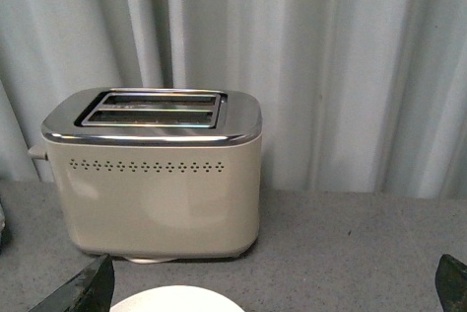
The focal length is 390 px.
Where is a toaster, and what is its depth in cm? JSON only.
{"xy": [157, 167], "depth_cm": 42.7}
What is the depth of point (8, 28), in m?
0.589
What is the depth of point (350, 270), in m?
0.497
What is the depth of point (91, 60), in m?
0.567
